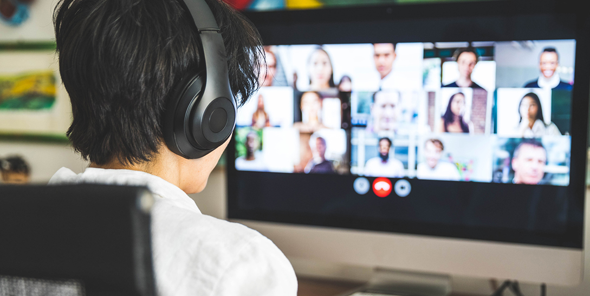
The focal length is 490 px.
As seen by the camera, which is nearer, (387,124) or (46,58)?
(387,124)

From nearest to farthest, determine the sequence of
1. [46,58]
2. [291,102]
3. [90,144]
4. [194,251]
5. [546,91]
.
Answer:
[194,251]
[90,144]
[546,91]
[291,102]
[46,58]

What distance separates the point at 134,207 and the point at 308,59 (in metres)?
0.89

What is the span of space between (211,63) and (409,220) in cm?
69

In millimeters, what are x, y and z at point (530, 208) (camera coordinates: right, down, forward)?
(468, 121, 963)

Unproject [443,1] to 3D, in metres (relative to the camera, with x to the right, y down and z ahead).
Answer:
(0.30, -0.30, 0.99)

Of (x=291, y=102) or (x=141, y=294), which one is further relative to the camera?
(x=291, y=102)

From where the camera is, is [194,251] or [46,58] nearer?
[194,251]

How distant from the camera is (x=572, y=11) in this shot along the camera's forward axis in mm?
904

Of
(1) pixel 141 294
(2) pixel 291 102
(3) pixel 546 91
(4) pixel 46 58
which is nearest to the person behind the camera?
(1) pixel 141 294

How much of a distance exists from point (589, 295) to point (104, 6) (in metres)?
1.19

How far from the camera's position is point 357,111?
3.50ft

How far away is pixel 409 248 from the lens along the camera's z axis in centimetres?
105

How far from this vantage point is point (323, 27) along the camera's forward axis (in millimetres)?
1084

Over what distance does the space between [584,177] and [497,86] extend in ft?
0.77

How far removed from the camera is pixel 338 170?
1104mm

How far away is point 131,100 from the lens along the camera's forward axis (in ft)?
1.63

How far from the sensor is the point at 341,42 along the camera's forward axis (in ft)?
3.50

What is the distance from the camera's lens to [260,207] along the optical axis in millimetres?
1195

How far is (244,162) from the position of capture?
3.92 ft

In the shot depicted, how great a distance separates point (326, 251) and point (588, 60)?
0.66 metres

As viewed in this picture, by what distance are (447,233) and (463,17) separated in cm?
45

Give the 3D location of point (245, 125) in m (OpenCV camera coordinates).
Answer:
(-0.12, -0.05, 1.18)
